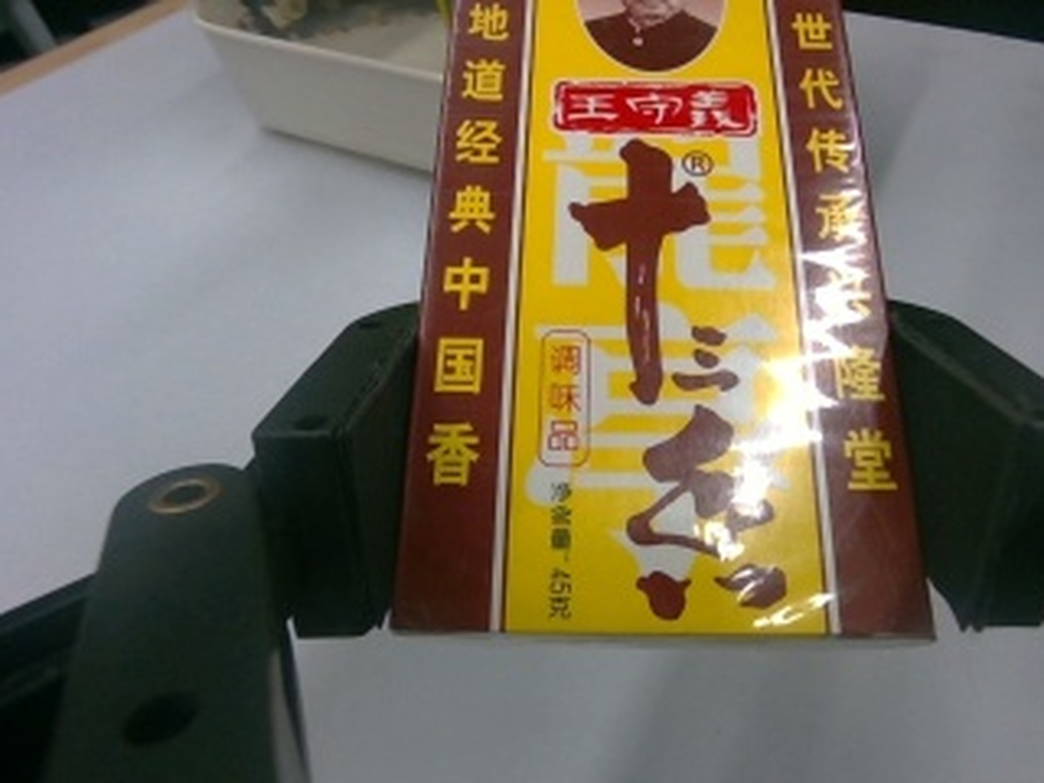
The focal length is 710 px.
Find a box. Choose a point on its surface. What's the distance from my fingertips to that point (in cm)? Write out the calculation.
Where the fingertips would meet: pixel (635, 361), depth ≈ 10.8 cm
Box: pixel (657, 461), depth ≈ 7.5 cm
Ahead = object depth − fingertip depth = 7.5 − 10.8 = -3.3 cm
Right of the fingertips ≈ 0.1 cm
Down from the fingertips ≈ 1.2 cm
Total distance = √(ahead² + right² + down²) = √((-3.3)² + 0.1² + 1.2²) = 3.5 cm
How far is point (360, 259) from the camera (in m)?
0.257
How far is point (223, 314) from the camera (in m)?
0.240
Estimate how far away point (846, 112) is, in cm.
9.2
